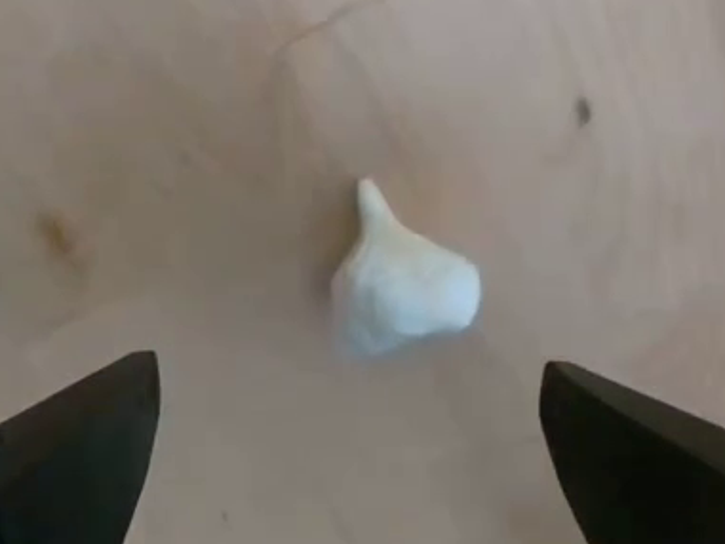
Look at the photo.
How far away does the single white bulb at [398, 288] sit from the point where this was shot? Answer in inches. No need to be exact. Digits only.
5

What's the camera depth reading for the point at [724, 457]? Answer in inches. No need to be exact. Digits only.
3

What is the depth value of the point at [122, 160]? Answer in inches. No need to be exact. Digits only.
5

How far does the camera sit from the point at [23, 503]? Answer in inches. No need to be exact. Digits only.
2

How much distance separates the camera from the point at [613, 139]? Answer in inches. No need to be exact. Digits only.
6

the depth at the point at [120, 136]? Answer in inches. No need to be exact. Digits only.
5

